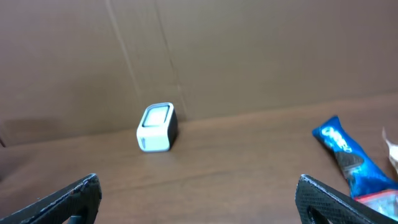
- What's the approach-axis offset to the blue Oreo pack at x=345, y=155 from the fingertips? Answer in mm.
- The blue Oreo pack at x=345, y=155: 198 millimetres.
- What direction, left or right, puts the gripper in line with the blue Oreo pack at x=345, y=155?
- Hmm, right.
